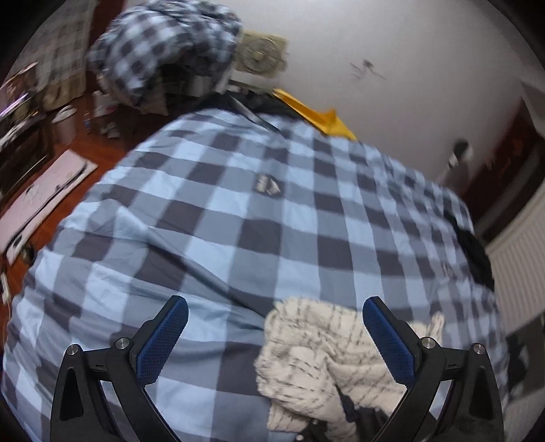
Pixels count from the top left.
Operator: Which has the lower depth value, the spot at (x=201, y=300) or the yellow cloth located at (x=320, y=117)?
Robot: spot at (x=201, y=300)
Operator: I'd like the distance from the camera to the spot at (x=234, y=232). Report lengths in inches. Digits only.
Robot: 15.2
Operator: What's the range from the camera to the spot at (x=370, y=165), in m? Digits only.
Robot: 0.726
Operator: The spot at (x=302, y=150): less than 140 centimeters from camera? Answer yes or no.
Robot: Yes
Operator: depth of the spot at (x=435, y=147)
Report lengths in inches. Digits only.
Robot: 66.4
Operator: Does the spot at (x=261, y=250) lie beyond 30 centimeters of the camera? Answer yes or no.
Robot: Yes
